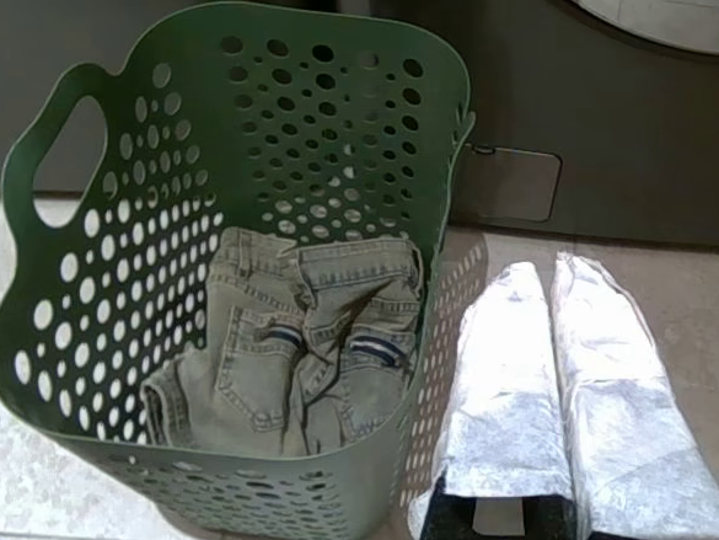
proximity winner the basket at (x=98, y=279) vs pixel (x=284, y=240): basket at (x=98, y=279)
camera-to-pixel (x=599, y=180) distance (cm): 78.8
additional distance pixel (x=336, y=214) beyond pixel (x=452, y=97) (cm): 17.3
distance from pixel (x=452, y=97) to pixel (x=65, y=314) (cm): 33.7
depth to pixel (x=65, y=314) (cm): 60.8
